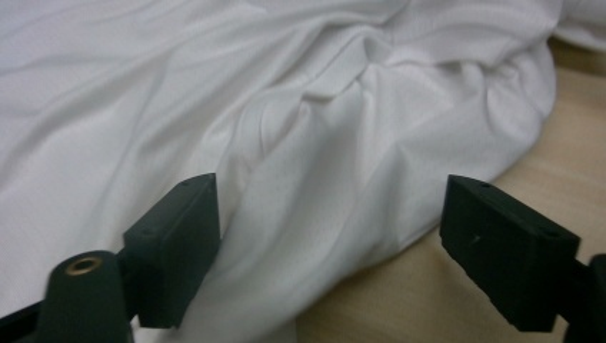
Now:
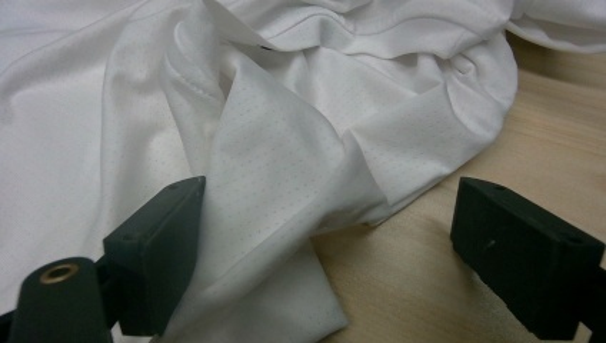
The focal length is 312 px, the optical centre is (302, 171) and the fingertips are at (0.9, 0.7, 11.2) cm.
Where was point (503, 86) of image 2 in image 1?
[544, 91]
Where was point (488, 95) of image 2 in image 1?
[529, 100]
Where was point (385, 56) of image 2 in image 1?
[426, 61]
